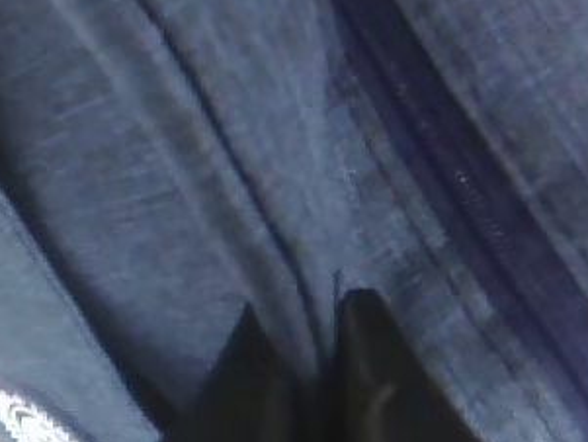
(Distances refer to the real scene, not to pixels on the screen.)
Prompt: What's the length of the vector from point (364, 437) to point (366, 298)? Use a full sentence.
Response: A string stretched from point (364, 437) to point (366, 298) would measure 3.1 cm.

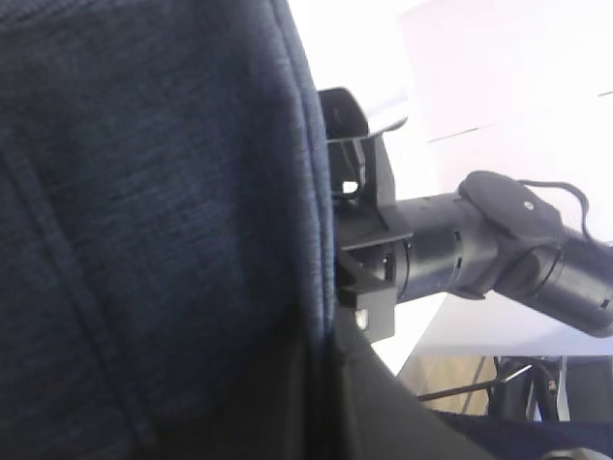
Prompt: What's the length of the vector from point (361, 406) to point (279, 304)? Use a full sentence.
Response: A string stretched from point (361, 406) to point (279, 304) would measure 3.3 cm.

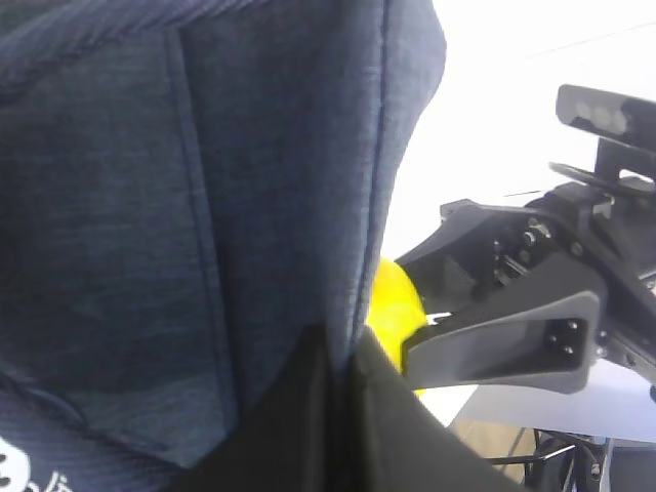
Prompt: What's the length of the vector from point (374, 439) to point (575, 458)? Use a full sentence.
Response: A string stretched from point (374, 439) to point (575, 458) would measure 196.3 cm.

